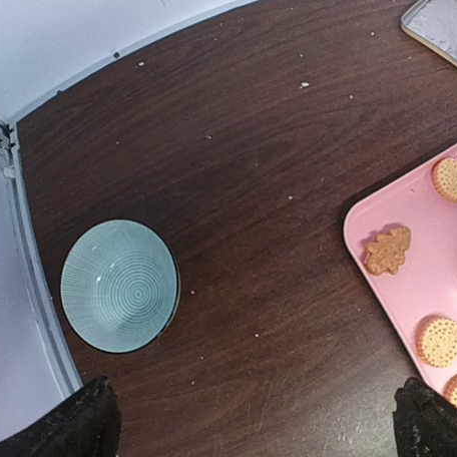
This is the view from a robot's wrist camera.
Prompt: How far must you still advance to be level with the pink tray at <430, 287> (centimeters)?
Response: 18.0 centimeters

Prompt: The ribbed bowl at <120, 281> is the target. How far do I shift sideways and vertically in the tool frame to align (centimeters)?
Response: 12.6 centimeters left, 8.0 centimeters down

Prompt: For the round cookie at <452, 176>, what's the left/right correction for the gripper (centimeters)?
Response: 20.4 centimeters right

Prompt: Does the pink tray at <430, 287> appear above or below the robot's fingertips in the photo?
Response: above

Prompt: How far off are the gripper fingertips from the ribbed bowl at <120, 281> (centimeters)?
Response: 23.6 centimeters

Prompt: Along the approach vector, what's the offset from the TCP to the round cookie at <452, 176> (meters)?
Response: 0.242 meters

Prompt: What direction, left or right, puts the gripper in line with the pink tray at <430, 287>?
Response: right

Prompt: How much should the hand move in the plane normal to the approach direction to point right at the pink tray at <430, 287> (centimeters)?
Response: 16.7 centimeters right, 8.6 centimeters down

